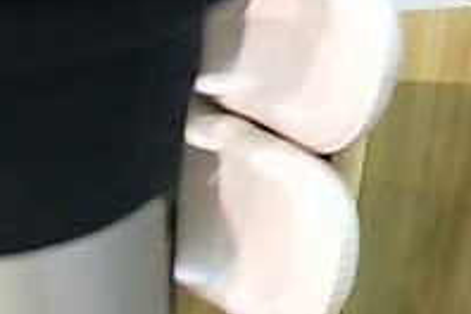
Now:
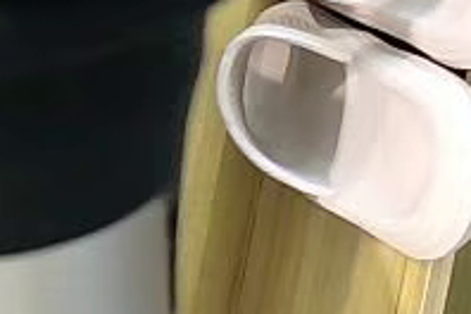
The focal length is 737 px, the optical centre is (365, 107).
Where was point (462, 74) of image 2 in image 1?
[326, 158]
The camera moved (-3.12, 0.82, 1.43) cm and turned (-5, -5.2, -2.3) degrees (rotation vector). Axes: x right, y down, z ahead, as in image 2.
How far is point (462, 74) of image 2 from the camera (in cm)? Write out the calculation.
In image 1: (326, 158)
Lens distortion: small
Without the rotation = (326, 158) rotated by (5, 5.2, 2.3) degrees = (392, 93)
Parallax in x = 392 - 462 = -70 px
Pixels from centre = 392 - 365 = 27 px
Depth = (focal length × move right - pixels from centre × move ahead) / parallax = (737 × (-3.12) - 27 × 1.43) / (-70) = (-2299.44 - 38.61) / (-70) = -2338.05 / (-70) = 33.4 cm
